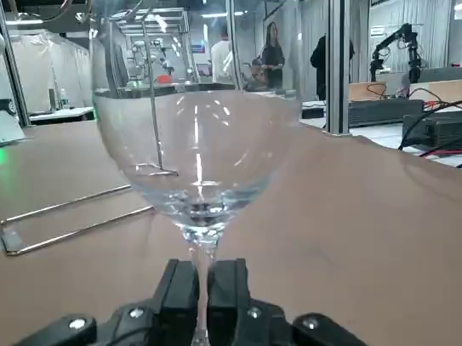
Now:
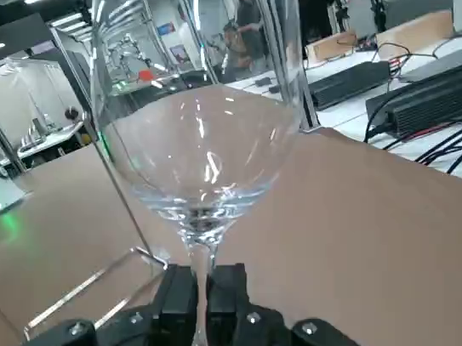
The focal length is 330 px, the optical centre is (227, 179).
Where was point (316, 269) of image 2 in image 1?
[350, 223]
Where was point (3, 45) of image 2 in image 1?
[41, 22]
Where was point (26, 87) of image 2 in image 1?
[51, 61]
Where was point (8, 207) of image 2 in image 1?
[4, 143]
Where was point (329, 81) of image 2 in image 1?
[362, 104]
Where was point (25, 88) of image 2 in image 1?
[49, 62]
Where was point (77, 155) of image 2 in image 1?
[86, 123]
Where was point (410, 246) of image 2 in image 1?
[459, 220]
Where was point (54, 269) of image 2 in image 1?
[43, 188]
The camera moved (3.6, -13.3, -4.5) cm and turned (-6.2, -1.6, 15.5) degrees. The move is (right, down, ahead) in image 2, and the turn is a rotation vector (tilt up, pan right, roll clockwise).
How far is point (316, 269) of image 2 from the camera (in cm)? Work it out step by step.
In image 1: (350, 223)
Lens distortion: small
Corrected for the turn = (350, 223) rotated by (6.2, 1.6, -15.5) degrees = (363, 152)
Shift in y = 152 - 269 = -117 px
Pixels from centre = 152 - 179 = -27 px
Depth = (focal length * move down - pixels from centre * move ahead) / shift = (330 * (-13.3) - (-27) * (-4.5)) / (-117) = (-4389 - 121.5) / (-117) = -4510.5 / (-117) = 38.6 cm
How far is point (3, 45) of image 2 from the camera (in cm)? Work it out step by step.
In image 1: (41, 22)
Lens distortion: small
Corrected for the turn = (41, 22) rotated by (6.2, 1.6, -15.5) degrees = (3, 37)
Shift in y = 37 - 45 = -8 px, too small to triangulate
Depth by eye: about 628.3 cm
